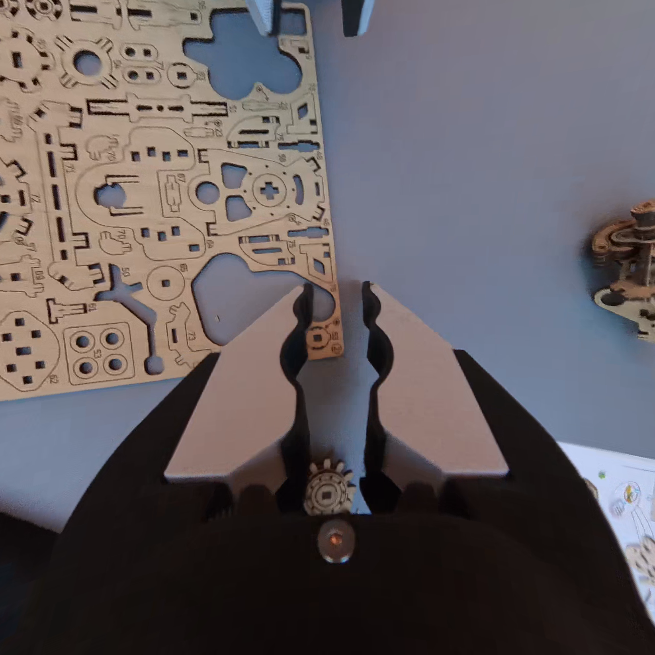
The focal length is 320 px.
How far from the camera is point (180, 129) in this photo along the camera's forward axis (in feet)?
0.46

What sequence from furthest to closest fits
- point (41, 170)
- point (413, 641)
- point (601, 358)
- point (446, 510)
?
point (601, 358) → point (41, 170) → point (446, 510) → point (413, 641)

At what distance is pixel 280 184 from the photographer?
0.488 ft

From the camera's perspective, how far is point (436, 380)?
8.5cm

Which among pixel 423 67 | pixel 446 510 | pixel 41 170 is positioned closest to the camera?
pixel 446 510

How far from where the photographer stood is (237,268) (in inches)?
5.91

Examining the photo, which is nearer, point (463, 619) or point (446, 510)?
point (463, 619)

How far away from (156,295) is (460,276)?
5.81 inches

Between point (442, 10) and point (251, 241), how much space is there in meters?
0.16

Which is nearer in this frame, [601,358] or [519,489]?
[519,489]

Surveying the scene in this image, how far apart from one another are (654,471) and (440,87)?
0.842ft

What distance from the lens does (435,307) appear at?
165mm

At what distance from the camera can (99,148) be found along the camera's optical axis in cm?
13.7

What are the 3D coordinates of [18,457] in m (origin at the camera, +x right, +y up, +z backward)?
(-0.127, -0.053, -0.141)

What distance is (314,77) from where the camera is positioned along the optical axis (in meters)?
0.15

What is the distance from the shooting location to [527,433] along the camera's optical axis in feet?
0.23

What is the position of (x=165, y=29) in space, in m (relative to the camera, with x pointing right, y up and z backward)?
(-0.070, 0.130, -0.138)

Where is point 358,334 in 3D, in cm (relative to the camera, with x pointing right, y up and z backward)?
(1.6, -0.3, -16.0)

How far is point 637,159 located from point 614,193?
0.03m

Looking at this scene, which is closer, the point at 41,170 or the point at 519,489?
the point at 519,489

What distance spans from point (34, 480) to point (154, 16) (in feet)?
0.67

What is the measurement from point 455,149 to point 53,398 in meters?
0.22

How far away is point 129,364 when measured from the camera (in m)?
0.14
